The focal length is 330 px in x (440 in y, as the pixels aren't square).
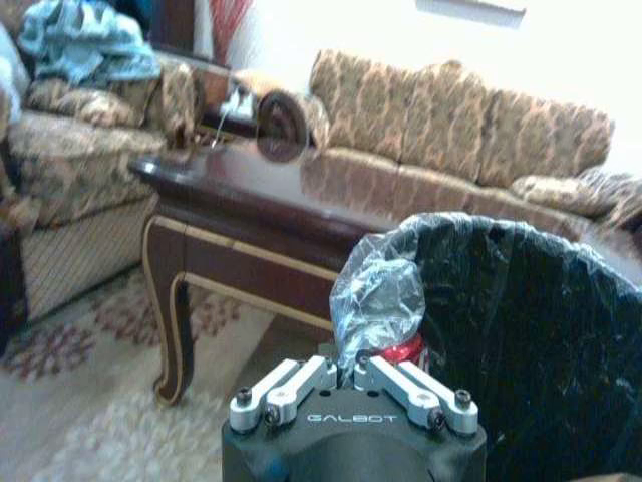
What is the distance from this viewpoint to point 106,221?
120.2cm

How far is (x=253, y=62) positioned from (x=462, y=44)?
1.65 meters

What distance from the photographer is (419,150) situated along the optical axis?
2.25 m

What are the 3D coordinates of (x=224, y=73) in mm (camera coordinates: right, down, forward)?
(-666, -847, 2185)

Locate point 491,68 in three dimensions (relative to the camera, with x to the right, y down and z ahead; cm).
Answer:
(123.4, -95.6, 238.1)

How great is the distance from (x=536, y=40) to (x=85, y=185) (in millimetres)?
2755

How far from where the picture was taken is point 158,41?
2.43 meters

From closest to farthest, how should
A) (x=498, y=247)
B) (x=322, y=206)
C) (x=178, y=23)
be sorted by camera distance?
(x=498, y=247) → (x=322, y=206) → (x=178, y=23)

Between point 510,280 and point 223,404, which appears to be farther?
point 223,404

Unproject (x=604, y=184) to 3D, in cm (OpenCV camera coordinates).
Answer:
(158.9, -24.4, 182.1)

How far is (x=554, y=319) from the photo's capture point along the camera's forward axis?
0.25 m

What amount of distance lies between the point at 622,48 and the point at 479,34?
3.017ft

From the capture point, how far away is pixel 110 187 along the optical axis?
1.13 m

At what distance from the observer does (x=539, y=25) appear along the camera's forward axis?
2.27 m

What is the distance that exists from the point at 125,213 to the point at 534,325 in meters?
1.39

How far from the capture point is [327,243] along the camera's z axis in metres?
0.70

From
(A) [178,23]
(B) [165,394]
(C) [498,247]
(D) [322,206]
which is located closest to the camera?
(C) [498,247]

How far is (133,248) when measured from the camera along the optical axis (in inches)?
53.57

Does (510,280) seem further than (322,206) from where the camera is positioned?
No

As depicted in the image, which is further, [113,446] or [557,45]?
[557,45]

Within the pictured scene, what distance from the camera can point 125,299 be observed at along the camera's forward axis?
1275 millimetres

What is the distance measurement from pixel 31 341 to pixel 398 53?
8.103 feet

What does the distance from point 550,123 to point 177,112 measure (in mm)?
2215
